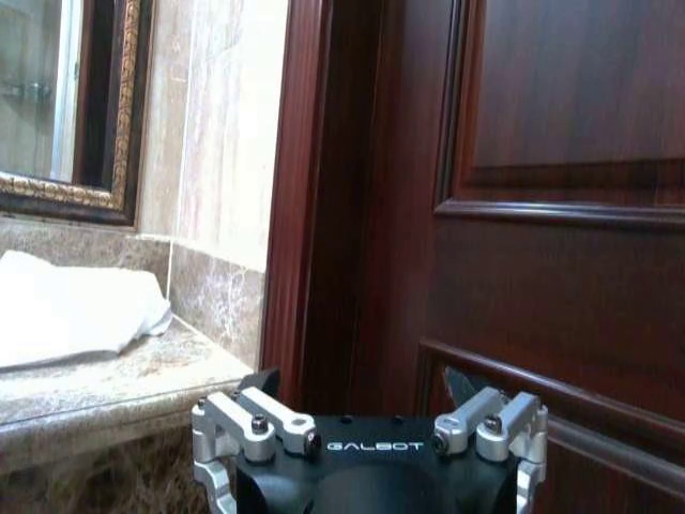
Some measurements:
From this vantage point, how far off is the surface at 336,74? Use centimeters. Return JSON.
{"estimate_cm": 46.5}
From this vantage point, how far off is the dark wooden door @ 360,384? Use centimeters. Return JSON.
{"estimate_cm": 50.7}
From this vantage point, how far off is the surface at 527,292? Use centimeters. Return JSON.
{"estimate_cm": 36.5}
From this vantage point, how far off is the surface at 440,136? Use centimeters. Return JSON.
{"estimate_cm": 44.7}
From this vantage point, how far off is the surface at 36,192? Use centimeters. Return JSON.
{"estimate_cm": 57.8}
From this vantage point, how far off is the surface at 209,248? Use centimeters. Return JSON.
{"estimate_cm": 63.2}
